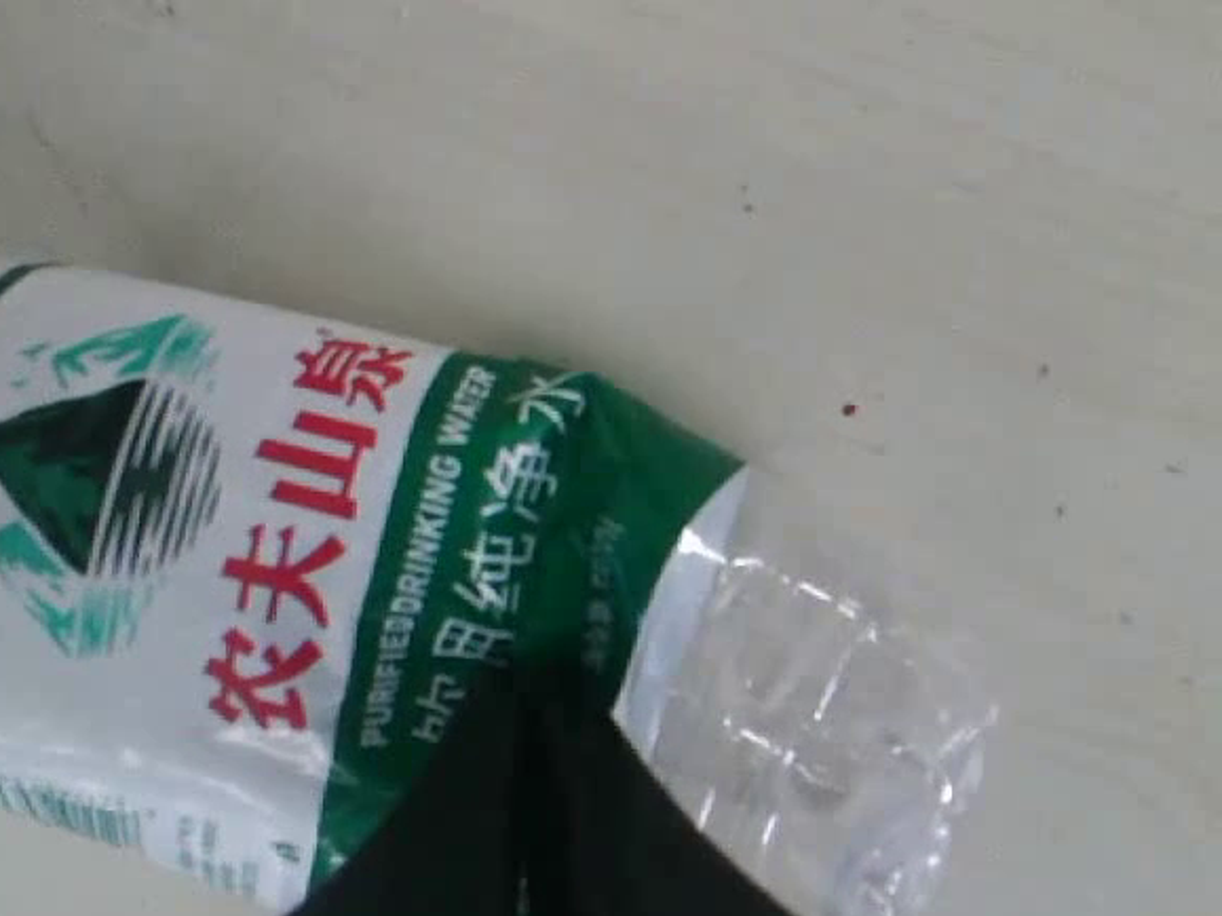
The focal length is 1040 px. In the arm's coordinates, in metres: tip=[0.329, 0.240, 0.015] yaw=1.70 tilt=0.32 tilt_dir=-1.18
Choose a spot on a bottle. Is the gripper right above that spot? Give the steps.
Bottle: at (224, 539)
Going straight down, the gripper lands at: (590, 630)
Gap right in the image: about -0.037 m
Gap up in the image: about 0.020 m
Image right, in the arm's axes = (cos(yaw), sin(yaw)) = (cos(1.70), sin(1.70)) = (-0.129, 0.992)
Image up, in the arm's axes = (-sin(yaw), cos(yaw)) = (-0.992, -0.129)
Move = gap right * image right + gap up * image up = -0.037 * (-0.129, 0.992) + 0.020 * (-0.992, -0.129) = (-0.015, -0.039) m
New position = tip + move = (0.329, 0.240) + (-0.015, -0.039) = (0.314, 0.201) m
Distance to move = sqrt((-0.015)^2 + (-0.039)^2) = 0.042 m
Lined up (within 0.02 m)? 0.042 >= 0.02, so no
